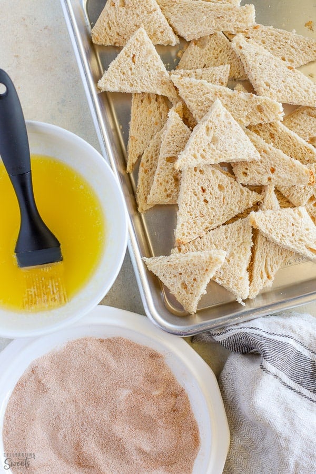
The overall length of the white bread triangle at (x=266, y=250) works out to 106mm.
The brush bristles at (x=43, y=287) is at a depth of 540mm.
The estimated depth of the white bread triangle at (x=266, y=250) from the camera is 610mm.
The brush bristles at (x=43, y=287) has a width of 41mm.
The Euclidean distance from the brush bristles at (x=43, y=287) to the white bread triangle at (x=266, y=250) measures 208mm.
